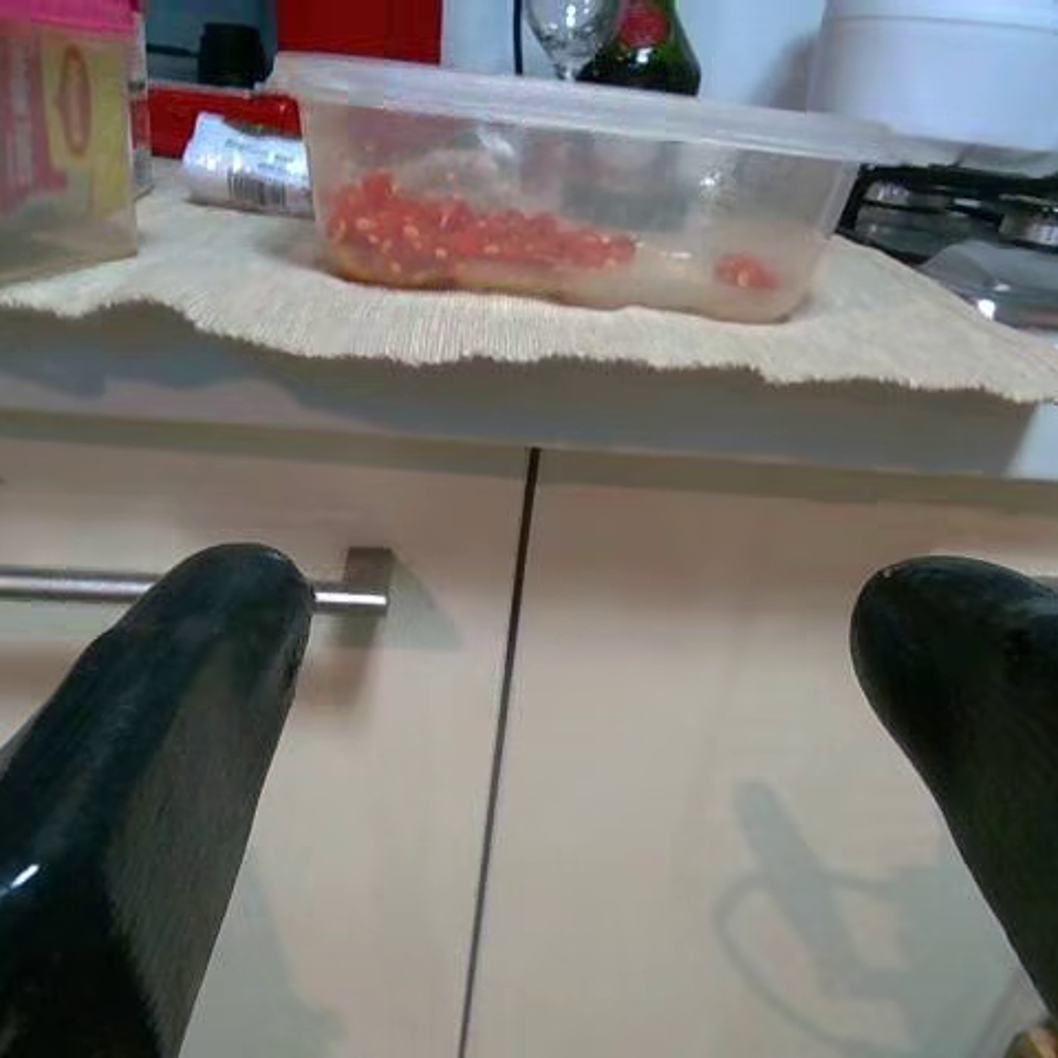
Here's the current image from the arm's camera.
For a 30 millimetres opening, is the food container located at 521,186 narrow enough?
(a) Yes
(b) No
b
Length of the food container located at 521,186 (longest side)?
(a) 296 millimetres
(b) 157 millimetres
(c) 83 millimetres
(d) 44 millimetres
b
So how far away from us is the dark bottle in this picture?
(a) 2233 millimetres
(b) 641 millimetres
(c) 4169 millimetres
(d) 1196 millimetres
b
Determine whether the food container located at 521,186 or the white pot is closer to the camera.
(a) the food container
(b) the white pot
a
